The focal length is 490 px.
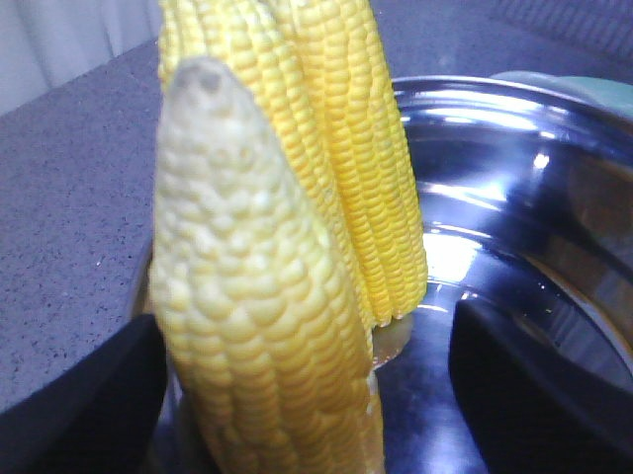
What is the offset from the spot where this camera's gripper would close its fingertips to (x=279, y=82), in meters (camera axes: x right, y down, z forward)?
(-0.007, -0.068, 0.017)

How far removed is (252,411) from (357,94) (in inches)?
4.43

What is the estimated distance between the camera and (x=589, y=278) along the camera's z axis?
22.5 centimetres

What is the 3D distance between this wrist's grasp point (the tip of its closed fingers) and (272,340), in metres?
0.04

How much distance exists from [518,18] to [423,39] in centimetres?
12.9

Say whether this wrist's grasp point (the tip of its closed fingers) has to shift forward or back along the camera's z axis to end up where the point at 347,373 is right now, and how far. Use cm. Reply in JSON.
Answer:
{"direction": "back", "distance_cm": 1.8}

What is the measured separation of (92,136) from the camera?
1.384 ft

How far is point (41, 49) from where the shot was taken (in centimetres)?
44.8

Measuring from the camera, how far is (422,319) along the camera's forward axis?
0.25 meters

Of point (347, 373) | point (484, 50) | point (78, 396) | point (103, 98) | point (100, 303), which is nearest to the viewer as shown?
point (78, 396)

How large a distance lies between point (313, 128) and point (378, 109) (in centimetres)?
3.6

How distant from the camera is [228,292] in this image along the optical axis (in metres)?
0.08

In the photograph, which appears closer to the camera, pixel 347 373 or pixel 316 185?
pixel 347 373

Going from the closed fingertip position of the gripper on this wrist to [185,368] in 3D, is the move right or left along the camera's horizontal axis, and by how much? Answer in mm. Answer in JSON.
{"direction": "left", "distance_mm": 22}

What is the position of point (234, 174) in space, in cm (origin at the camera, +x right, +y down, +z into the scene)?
(-1.1, -0.7, 7.6)

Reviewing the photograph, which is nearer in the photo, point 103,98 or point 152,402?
point 152,402

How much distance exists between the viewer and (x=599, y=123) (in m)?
0.22

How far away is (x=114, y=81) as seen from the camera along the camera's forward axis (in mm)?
481

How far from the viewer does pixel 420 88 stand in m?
0.23

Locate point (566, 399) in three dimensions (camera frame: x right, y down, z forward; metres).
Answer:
(0.040, 0.028, 0.076)

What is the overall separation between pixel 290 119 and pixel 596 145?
0.15 metres

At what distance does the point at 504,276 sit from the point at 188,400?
19.5cm

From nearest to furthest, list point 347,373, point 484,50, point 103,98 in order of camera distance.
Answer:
point 347,373, point 103,98, point 484,50

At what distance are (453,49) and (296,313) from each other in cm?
50.7

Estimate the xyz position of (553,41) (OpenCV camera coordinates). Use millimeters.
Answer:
(272, -192, 538)

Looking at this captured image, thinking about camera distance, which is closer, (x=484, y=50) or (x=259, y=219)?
(x=259, y=219)

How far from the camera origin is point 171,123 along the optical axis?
0.08 metres
